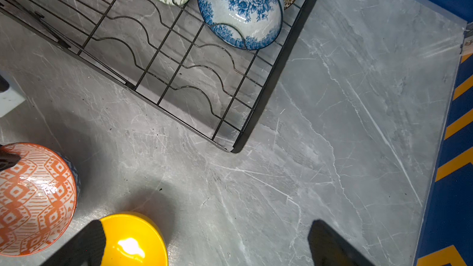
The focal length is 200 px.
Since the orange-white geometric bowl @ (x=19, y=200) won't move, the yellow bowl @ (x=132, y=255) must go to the left in the image to meet it.
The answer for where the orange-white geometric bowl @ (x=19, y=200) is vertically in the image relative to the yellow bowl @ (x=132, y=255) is up.
